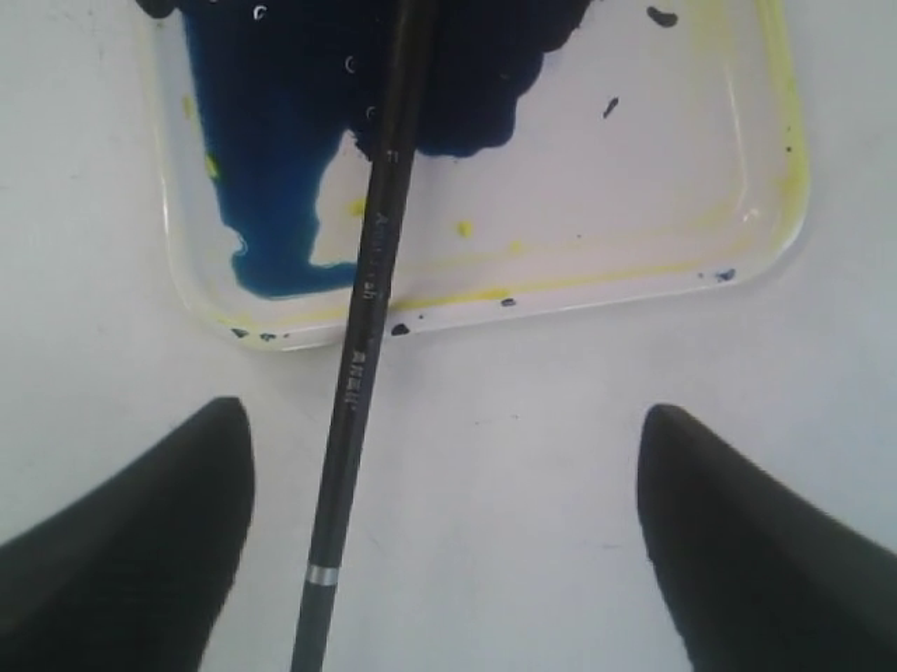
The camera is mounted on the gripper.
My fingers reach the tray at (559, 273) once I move 3.9cm to the right, 0.2cm up and 11.5cm forward.
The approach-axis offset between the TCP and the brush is 9.6cm.
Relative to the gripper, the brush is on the left.
